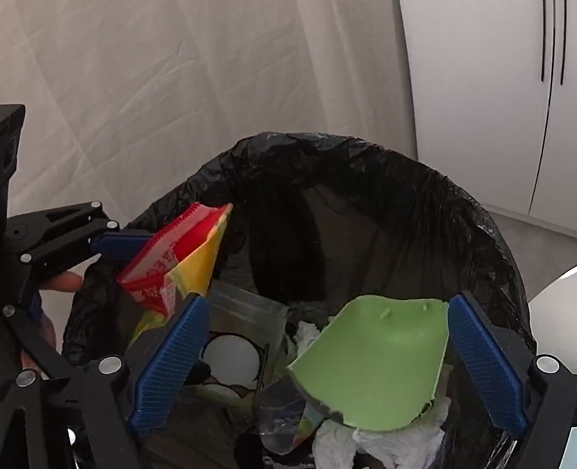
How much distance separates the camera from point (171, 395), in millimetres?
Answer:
86
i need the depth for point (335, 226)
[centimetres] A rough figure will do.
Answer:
25
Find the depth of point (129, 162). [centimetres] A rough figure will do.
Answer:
48
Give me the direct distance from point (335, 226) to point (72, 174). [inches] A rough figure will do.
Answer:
16
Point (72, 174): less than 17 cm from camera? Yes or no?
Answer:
No.
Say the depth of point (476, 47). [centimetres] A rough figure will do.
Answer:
77
